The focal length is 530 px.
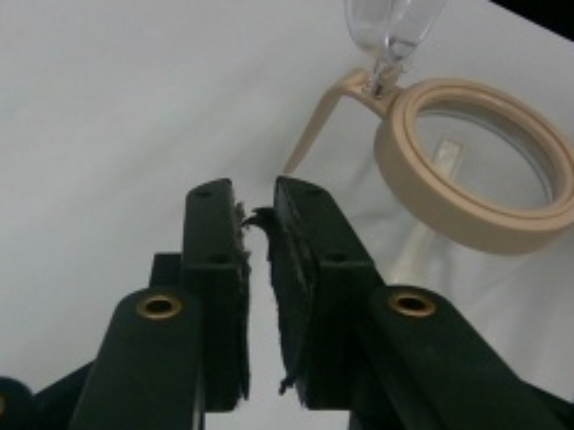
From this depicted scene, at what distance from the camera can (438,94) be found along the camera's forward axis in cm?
23.2

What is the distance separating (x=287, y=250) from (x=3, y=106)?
250 millimetres

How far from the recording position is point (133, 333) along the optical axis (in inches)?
2.60

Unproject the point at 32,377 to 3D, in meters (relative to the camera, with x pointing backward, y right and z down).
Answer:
(-0.197, -0.101, 0.065)

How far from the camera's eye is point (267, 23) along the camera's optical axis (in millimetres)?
400

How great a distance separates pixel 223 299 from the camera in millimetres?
82

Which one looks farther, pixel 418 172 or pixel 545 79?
pixel 545 79

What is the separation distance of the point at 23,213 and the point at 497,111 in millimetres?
219

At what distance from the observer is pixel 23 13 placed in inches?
12.97

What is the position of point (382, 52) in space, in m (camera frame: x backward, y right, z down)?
(-0.201, 0.034, -0.059)

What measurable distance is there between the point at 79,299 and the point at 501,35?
1.368ft

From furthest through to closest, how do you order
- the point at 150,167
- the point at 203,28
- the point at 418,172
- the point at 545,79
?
the point at 545,79 → the point at 203,28 → the point at 150,167 → the point at 418,172

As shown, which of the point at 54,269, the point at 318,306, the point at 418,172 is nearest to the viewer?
the point at 318,306

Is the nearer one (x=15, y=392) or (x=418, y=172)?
(x=15, y=392)

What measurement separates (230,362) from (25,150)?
0.231 meters

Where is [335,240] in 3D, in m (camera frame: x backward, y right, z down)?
(-0.087, 0.007, 0.004)

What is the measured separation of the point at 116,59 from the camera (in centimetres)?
32.8

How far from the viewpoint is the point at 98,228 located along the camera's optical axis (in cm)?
24.9

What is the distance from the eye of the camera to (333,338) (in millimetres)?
80

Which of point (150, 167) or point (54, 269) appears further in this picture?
point (150, 167)

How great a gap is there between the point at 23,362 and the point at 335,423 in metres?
0.132

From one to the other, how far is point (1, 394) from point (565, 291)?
320 millimetres

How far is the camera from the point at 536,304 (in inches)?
11.99
